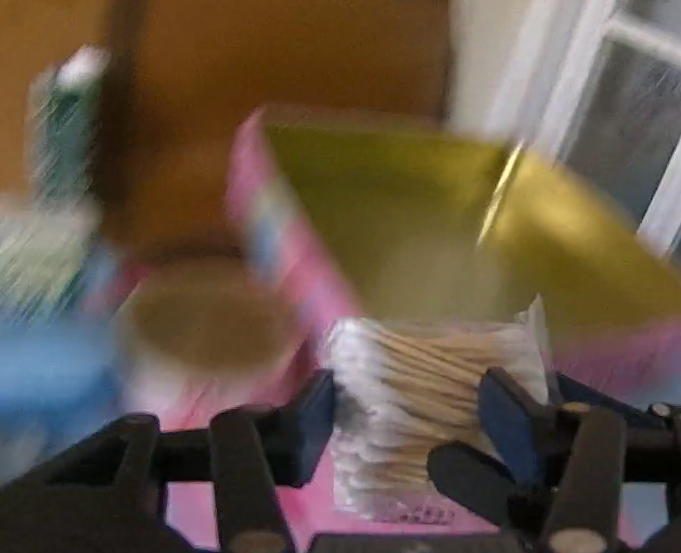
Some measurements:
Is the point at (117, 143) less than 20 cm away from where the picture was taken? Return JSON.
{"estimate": false}
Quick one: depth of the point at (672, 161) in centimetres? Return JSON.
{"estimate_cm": 44.2}
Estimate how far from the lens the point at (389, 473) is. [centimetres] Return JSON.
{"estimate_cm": 14.7}
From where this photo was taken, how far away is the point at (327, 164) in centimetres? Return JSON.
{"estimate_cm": 49.3}
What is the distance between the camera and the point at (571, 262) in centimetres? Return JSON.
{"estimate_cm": 46.8}
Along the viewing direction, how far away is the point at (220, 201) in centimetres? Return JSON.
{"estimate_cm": 45.4}
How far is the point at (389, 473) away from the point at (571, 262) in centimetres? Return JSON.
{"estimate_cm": 38.4}
